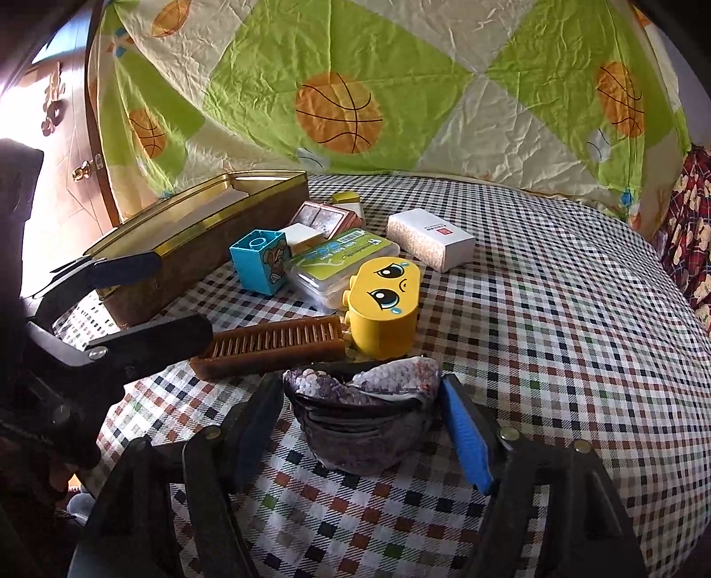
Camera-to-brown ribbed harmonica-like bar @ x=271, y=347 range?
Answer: 5.8 inches
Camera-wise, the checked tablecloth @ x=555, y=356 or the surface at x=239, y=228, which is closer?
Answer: the checked tablecloth @ x=555, y=356
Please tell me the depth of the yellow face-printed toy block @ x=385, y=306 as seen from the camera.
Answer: 5.5 inches
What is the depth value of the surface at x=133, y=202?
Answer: 22.9 inches
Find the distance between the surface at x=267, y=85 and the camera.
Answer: 14.1 inches
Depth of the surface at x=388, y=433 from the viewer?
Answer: 3.6 inches
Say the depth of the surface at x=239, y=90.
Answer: 14.4 inches
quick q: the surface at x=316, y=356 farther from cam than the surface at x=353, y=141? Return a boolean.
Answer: false
